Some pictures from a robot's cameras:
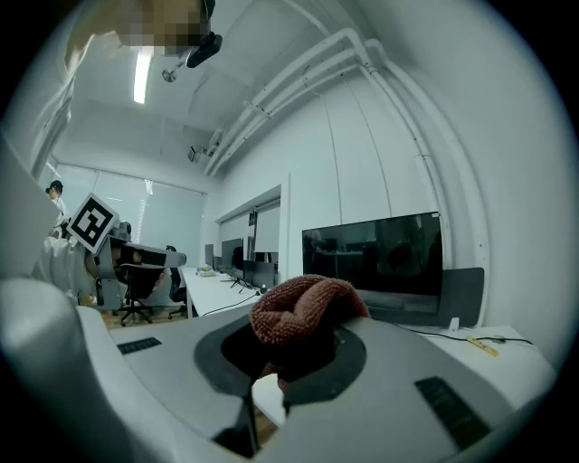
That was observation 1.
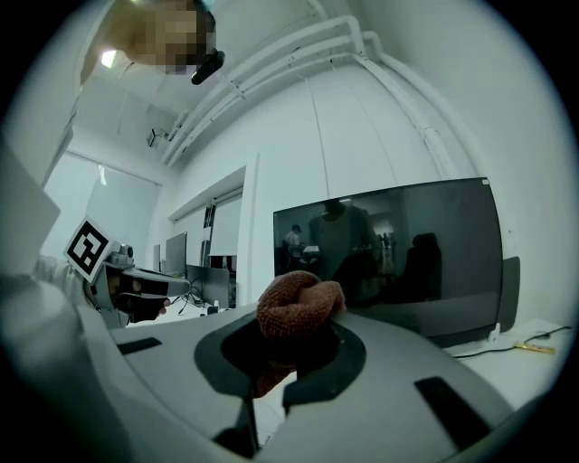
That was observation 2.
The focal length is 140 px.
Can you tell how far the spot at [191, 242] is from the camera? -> approx. 154.7 cm
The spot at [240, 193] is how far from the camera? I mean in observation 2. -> approx. 123.8 cm
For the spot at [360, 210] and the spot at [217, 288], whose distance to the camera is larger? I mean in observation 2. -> the spot at [217, 288]
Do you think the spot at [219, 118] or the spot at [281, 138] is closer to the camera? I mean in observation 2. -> the spot at [281, 138]
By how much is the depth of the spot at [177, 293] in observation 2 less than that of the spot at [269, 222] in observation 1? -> 151.0 cm
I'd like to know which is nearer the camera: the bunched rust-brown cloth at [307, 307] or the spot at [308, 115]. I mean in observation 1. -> the bunched rust-brown cloth at [307, 307]
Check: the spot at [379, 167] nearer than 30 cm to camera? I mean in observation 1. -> no
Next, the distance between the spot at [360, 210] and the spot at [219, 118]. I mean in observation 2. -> approx. 243.3 cm
